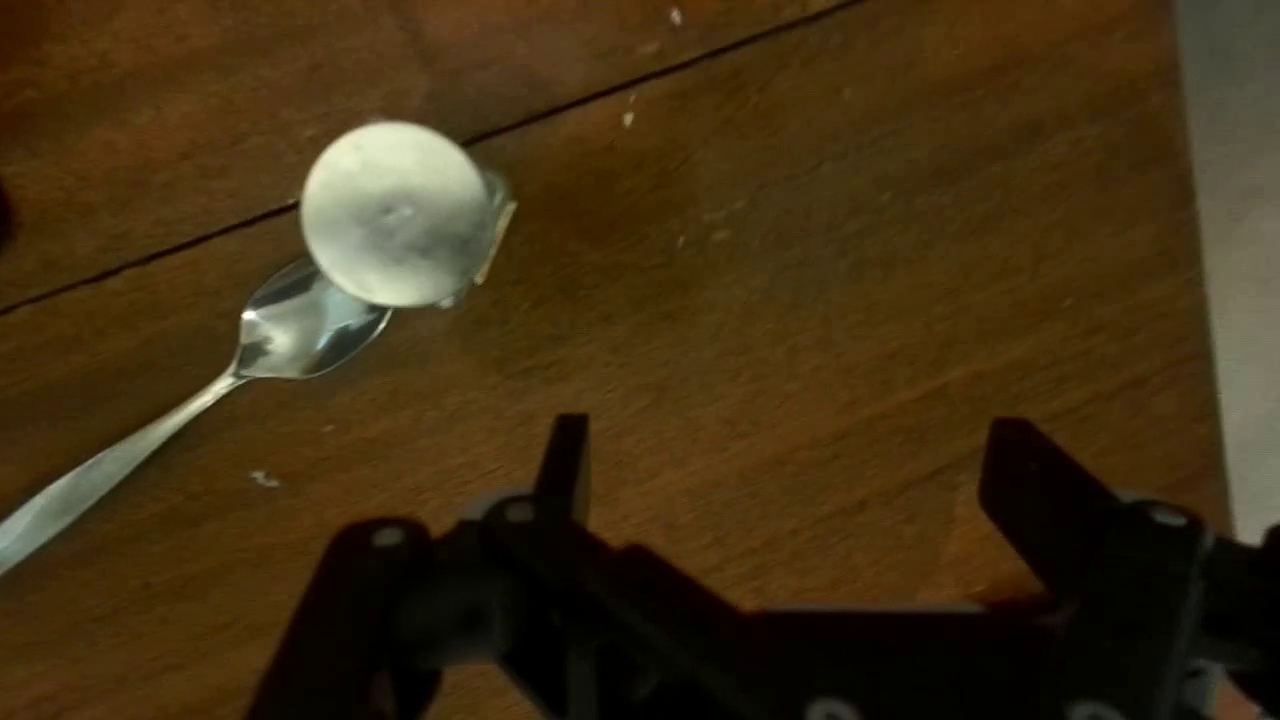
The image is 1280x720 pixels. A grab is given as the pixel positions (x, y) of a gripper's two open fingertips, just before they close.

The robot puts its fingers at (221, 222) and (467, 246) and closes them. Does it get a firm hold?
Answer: No

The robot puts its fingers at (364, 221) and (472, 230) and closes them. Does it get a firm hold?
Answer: No

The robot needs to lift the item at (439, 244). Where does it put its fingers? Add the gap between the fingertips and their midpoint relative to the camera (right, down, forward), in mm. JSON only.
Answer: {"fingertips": [[374, 90], [459, 327]], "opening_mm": 66, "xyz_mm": [-62, -41, 201]}

